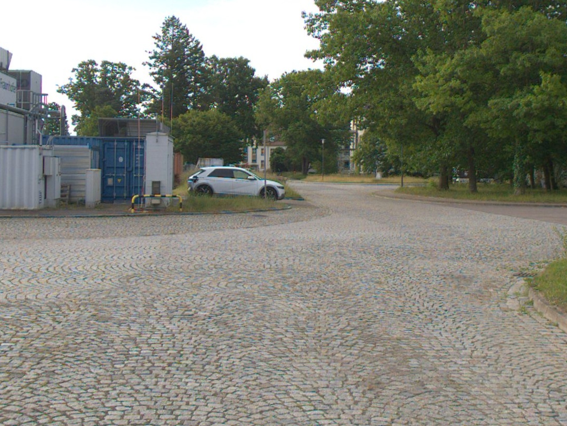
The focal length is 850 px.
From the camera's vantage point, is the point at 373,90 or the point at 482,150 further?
the point at 482,150

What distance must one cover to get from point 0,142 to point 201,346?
2715cm

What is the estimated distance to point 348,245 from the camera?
18402mm

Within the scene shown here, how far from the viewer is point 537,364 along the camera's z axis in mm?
7554

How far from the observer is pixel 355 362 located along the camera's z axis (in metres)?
7.35

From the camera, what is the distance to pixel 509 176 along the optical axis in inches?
2126

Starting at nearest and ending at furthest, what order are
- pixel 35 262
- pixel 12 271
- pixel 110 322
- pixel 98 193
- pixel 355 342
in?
pixel 355 342 < pixel 110 322 < pixel 12 271 < pixel 35 262 < pixel 98 193

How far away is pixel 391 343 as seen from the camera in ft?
26.8

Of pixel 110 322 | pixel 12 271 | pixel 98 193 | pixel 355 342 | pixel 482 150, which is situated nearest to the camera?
pixel 355 342

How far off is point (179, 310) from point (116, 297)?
1.14 metres

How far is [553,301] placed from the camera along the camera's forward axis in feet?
34.4

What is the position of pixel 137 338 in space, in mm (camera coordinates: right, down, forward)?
(-1354, 1105, 7908)

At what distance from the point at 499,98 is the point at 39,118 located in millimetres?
24361

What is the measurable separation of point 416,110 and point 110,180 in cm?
2660

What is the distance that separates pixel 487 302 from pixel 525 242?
9372 mm

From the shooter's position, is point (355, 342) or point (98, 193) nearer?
point (355, 342)

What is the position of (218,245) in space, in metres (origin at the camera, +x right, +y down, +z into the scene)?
(-1.35, 0.65, 17.72)

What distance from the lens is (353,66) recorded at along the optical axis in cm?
4971

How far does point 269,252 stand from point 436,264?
3258mm

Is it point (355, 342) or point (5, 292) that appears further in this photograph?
point (5, 292)

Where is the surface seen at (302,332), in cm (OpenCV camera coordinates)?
(18, 112, 850)

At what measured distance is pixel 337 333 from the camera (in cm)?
863

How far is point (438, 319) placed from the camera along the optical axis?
9751mm
